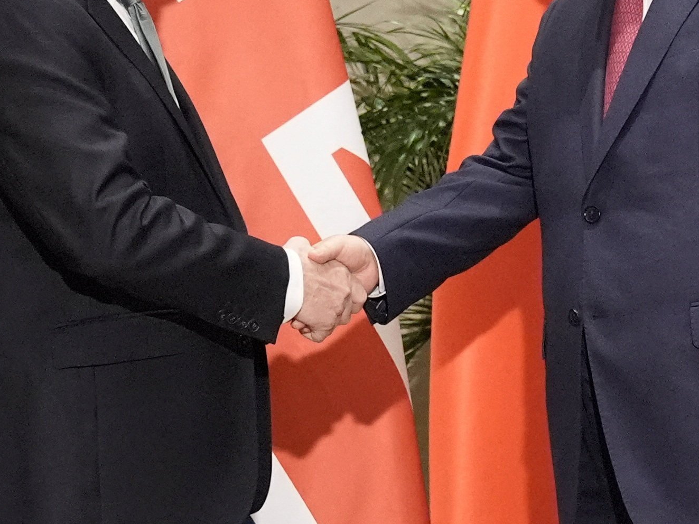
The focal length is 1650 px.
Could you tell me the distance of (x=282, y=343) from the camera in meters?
2.77

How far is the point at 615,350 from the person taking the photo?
2.11 m

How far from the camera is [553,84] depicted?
92.1 inches

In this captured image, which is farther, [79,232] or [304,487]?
[304,487]

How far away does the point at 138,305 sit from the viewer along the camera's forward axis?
6.64 feet

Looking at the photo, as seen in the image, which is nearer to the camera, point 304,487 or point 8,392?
point 8,392

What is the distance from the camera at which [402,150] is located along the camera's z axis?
332 centimetres

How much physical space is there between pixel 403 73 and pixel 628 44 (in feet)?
4.12

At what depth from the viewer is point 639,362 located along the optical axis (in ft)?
6.84

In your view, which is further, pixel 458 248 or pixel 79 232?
pixel 458 248

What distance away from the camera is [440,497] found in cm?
295

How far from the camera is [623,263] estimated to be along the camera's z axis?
2.10 meters

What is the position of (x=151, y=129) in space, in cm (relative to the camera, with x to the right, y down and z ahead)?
(-25, -17, 208)

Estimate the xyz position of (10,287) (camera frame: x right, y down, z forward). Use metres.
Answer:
(-0.40, 0.03, 1.98)

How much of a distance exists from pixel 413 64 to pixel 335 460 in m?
1.02

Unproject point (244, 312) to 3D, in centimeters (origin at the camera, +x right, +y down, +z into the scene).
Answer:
(-13, 6, 208)

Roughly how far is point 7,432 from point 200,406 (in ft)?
0.76

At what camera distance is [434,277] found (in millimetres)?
2594

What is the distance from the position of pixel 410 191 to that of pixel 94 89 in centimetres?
153

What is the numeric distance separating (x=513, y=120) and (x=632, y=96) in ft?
1.77

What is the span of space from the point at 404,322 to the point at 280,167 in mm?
738
